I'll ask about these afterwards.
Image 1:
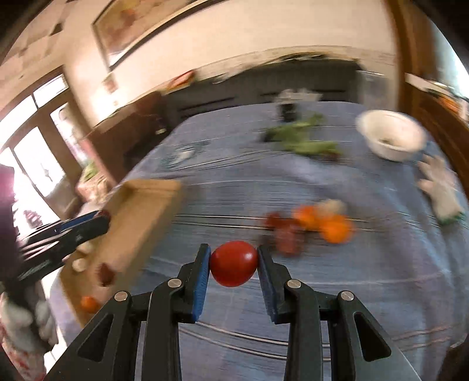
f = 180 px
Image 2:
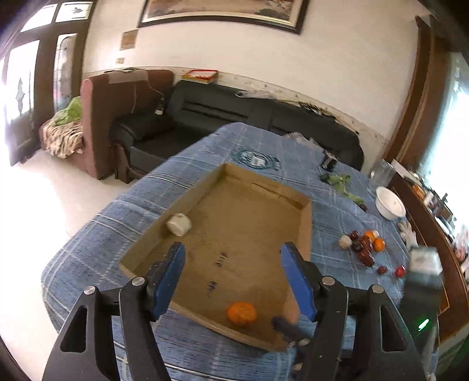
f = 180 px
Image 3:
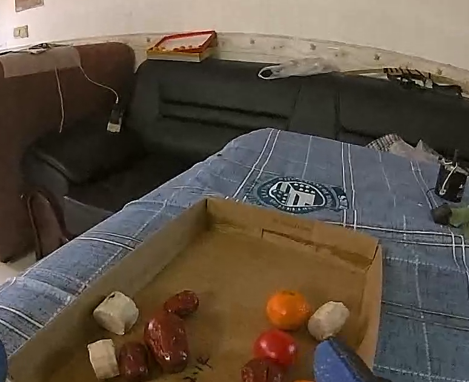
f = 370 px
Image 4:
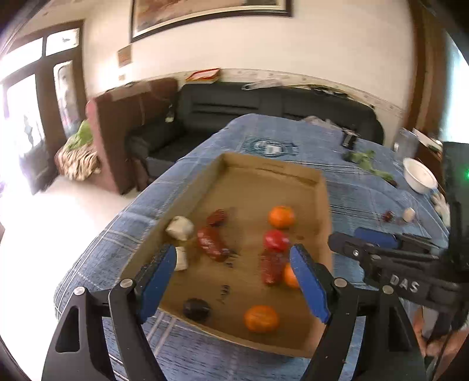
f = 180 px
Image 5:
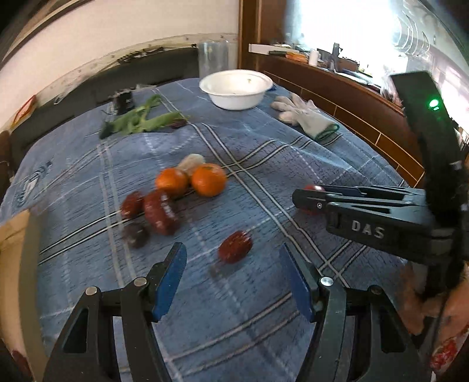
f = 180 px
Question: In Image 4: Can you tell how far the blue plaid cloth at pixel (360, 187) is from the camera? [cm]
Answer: 32.3 centimetres

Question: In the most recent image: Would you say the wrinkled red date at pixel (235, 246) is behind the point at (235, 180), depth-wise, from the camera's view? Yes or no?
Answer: no

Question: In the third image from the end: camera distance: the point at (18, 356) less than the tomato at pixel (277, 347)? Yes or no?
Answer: yes

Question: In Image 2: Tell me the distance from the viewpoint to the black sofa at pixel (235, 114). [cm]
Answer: 137.4 centimetres

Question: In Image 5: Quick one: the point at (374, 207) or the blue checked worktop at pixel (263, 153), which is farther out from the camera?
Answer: the blue checked worktop at pixel (263, 153)

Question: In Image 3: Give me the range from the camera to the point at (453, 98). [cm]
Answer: 130.4 centimetres

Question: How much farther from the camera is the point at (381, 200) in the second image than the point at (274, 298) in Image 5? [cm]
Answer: 38.1 centimetres

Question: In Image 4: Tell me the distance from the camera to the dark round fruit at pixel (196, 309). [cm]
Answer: 14.3 centimetres

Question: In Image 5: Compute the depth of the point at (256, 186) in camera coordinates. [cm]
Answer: 19.7 centimetres

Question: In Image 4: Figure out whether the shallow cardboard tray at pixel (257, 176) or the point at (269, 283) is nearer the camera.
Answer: the point at (269, 283)

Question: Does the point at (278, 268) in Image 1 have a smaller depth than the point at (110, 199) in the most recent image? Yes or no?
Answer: yes

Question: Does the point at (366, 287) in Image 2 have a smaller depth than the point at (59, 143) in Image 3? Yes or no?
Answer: yes

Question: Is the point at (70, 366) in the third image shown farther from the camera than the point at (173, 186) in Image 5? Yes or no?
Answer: yes

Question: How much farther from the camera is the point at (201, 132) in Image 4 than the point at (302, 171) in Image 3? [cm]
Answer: 81.6 centimetres

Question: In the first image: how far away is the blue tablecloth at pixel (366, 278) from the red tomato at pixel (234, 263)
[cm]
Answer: 15.7 centimetres

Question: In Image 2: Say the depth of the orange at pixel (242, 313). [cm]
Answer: 16.3 centimetres

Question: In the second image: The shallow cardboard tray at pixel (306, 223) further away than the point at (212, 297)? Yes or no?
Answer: yes

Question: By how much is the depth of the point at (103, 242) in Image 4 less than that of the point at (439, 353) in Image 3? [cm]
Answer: 6.4 centimetres

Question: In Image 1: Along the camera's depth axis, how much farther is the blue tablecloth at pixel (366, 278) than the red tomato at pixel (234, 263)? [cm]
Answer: 3.6 centimetres

